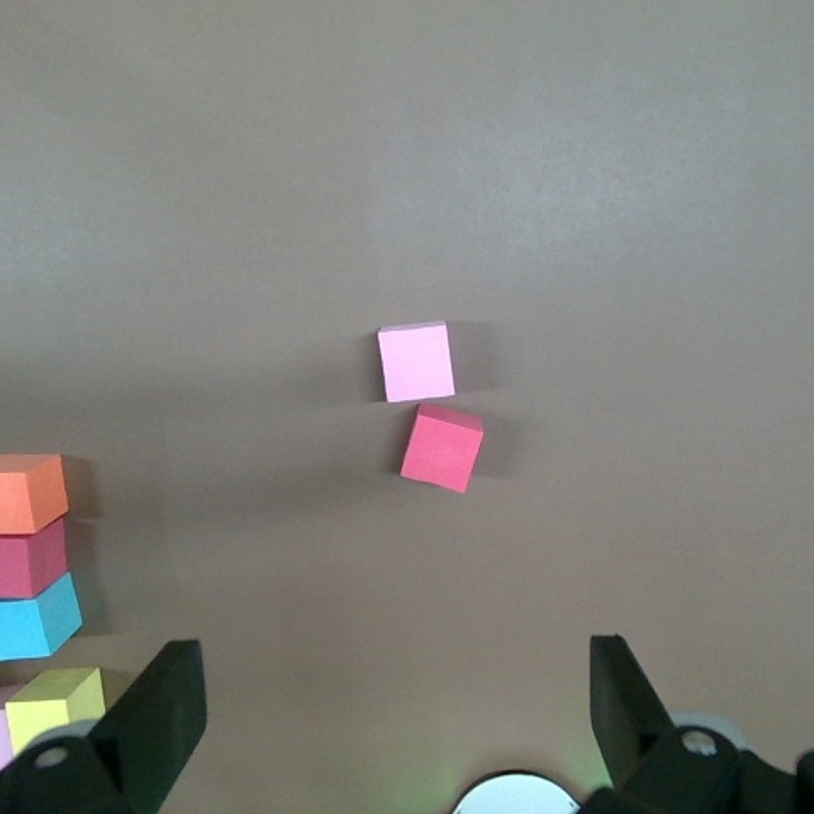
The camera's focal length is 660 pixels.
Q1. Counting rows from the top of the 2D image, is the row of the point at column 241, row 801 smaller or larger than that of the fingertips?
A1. larger

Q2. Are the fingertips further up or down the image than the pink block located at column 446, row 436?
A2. down

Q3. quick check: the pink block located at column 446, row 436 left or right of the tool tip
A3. right

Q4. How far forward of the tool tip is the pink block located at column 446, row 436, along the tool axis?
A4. 419 mm

